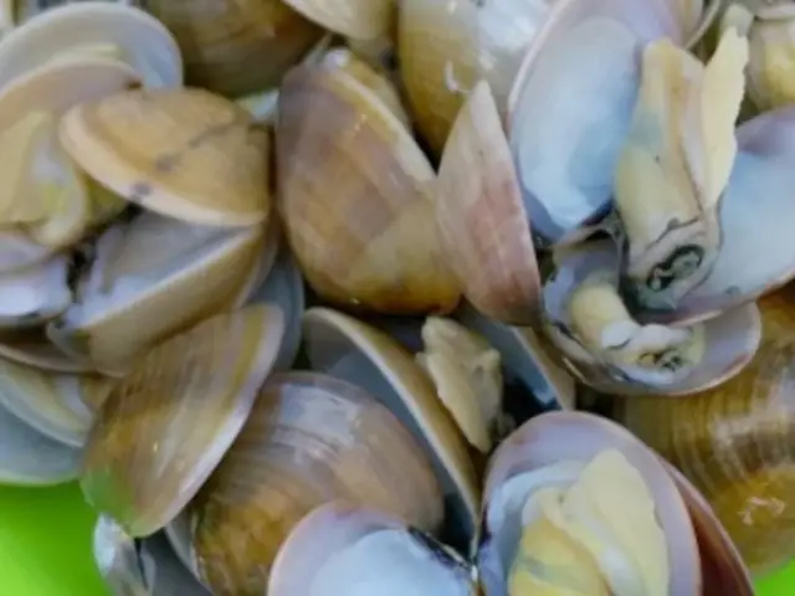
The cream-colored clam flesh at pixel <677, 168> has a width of 0.016m.
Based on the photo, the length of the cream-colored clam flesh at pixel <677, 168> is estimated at 0.042m.
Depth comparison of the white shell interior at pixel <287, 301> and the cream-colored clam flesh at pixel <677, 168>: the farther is the white shell interior.
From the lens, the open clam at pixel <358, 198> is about 0.283m away.
